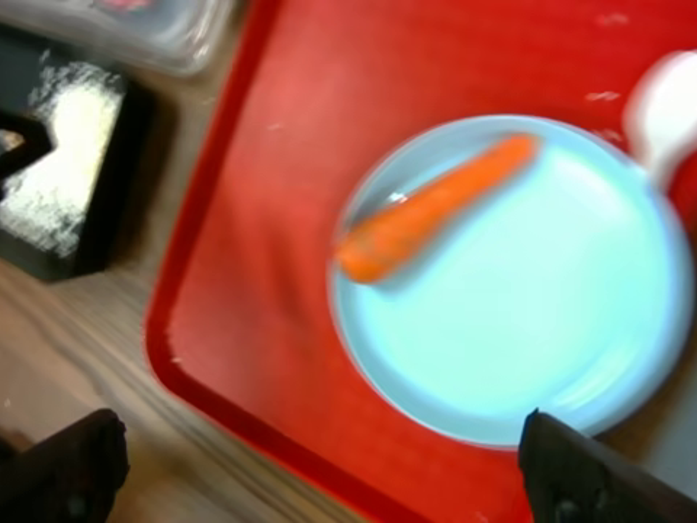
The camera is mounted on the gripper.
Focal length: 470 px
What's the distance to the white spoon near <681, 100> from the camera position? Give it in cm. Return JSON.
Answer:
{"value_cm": 26.0}
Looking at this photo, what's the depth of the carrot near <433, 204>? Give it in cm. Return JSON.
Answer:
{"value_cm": 28.2}
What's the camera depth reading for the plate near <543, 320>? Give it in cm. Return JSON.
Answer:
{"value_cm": 28.4}
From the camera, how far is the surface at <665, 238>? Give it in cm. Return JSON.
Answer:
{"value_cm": 25.7}
